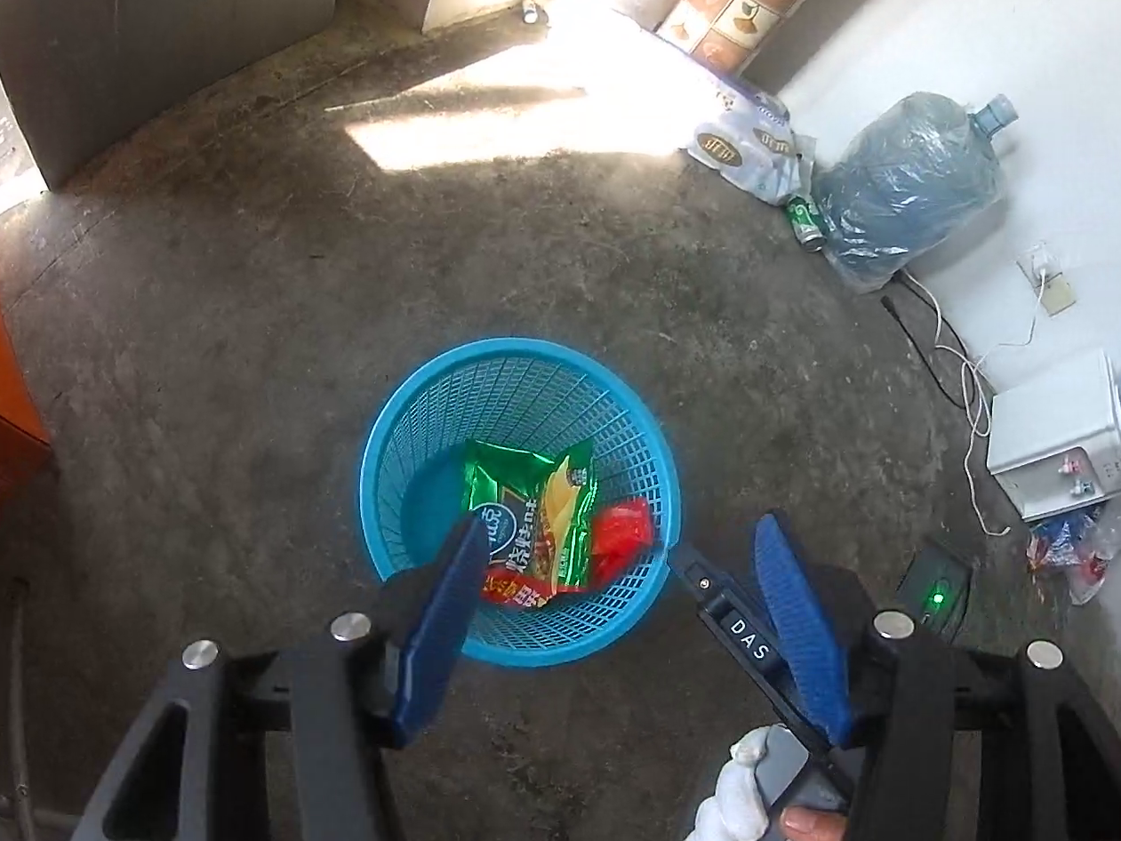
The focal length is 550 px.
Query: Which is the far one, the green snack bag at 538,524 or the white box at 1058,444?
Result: The white box is deeper.
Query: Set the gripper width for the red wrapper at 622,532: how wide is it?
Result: 51mm, roughly.
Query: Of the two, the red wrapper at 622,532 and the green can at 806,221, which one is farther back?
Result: The green can is further away.
